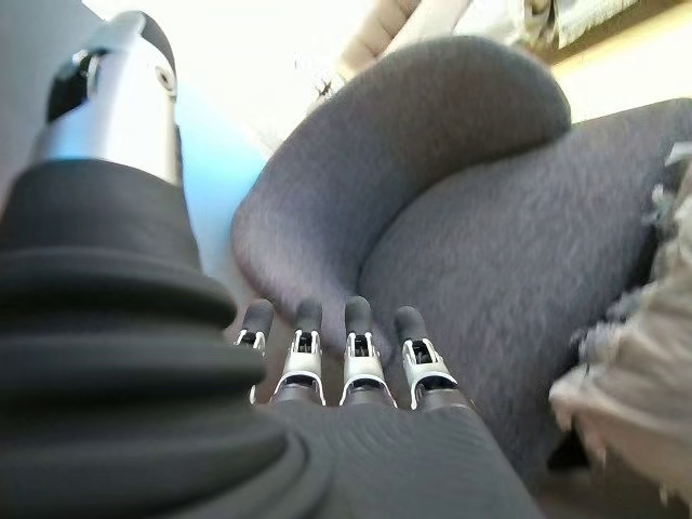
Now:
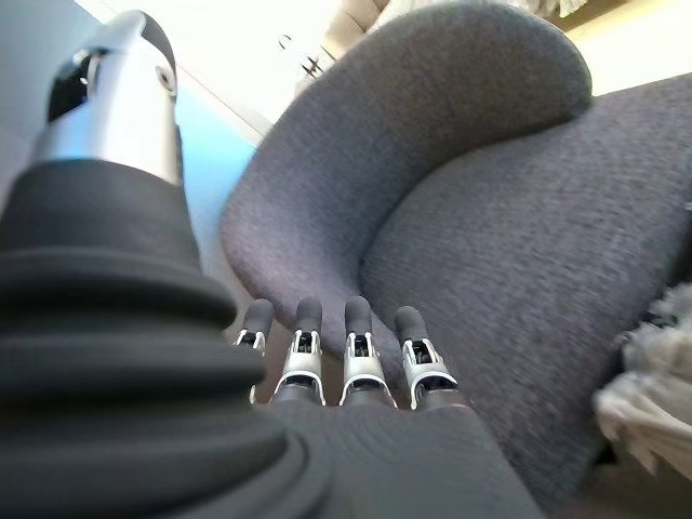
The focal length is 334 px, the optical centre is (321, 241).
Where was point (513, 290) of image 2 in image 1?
[486, 291]
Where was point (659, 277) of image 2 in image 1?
[614, 280]
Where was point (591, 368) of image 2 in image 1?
[547, 359]
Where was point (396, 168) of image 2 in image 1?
[395, 182]
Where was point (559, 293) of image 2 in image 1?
[523, 294]
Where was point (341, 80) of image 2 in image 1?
[348, 102]
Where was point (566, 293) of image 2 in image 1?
[529, 294]
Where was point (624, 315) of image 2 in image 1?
[579, 314]
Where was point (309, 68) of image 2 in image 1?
[322, 89]
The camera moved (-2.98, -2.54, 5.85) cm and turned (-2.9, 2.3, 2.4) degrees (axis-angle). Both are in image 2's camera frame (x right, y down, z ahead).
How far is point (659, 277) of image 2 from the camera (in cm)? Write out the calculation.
In image 1: (614, 280)
Lens distortion: too large to triangulate
Depth by eye ≈ 37.4 cm
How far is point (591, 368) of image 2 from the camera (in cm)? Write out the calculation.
In image 1: (547, 359)
Lens distortion: too large to triangulate
Depth by eye ≈ 36.0 cm
